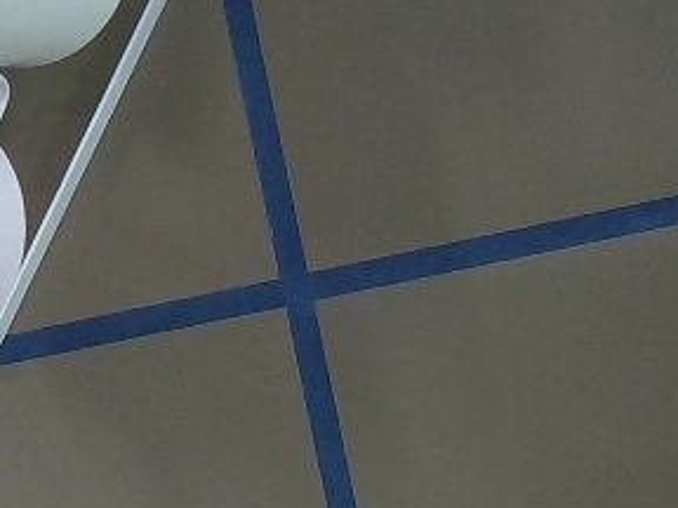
Which sits further from the lens, the surface at (3, 217) or the surface at (151, 452)?
The surface at (151, 452)
What depth would a depth sensor at the camera report for the surface at (547, 400)?
Approximately 37.7 cm
How far from the camera would you say the surface at (429, 154) is?
Approximately 38.3 cm
how far away is the surface at (3, 217) from the surface at (429, 154)
Approximately 15.6 cm
Depth reading at the surface at (568, 83)?
Approximately 38.5 cm
Along the viewing direction, how far away is the surface at (234, 490)?
Approximately 37.5 cm
Distance of the surface at (1, 335) from the lens?
Approximately 37.4 cm
